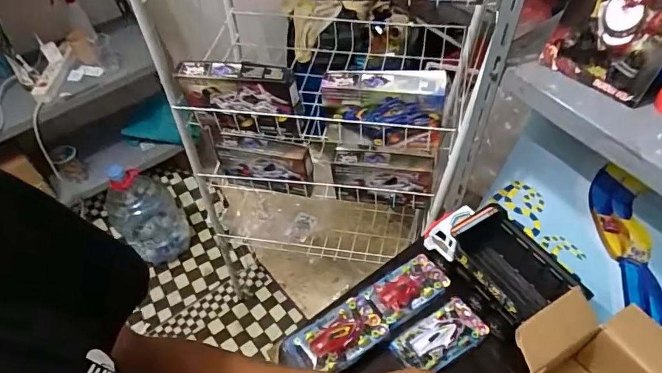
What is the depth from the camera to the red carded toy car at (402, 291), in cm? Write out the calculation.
Edges: (377, 312), (439, 266)
Actual size across the view ≈ 16.0 cm
Size in pixels = √((439 - 377)² + (312 - 266)²) = 77 px
Focal length ≈ 450 px
Depth = focal length × actual size / size in pixels = 450 × 16.0 / 77 = 93.5 cm
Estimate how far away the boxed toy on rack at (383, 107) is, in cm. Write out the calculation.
Edges: (321, 102), (445, 102)
Actual size across the view ≈ 24.7 cm
Size in pixels = 445 - 321 = 124 px
Depth = focal length × actual size / size in pixels = 450 × 24.7 / 124 = 89.6 cm
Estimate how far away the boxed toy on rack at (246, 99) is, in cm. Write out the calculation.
Edges: (180, 89), (300, 104)
Actual size across the view ≈ 25.6 cm
Size in pixels = √((300 - 180)² + (104 - 89)²) = 121 px
Depth = focal length × actual size / size in pixels = 450 × 25.6 / 121 = 95.2 cm
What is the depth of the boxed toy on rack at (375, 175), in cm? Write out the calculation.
Edges: (331, 171), (432, 183)
Actual size across the view ≈ 24.4 cm
Size in pixels = √((432 - 331)² + (183 - 171)²) = 102 px
Depth = focal length × actual size / size in pixels = 450 × 24.4 / 102 = 107.6 cm
